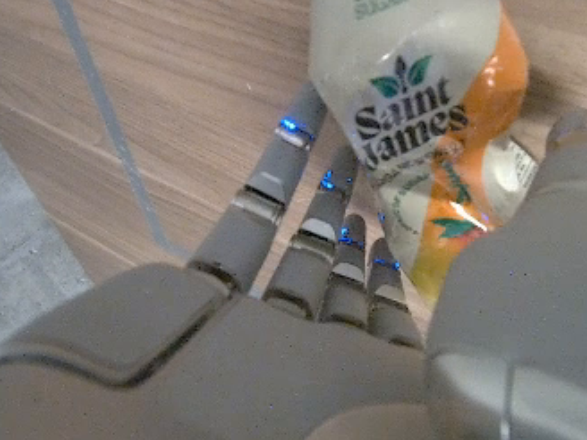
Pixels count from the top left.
Relative to the camera, point 217,111 sits at a depth of 25.6 cm.
The difference in camera distance, point 246,135 minus point 564,376, is 21.0 cm.
The distance from the camera to point 102,63 comes out to 29.5 cm.
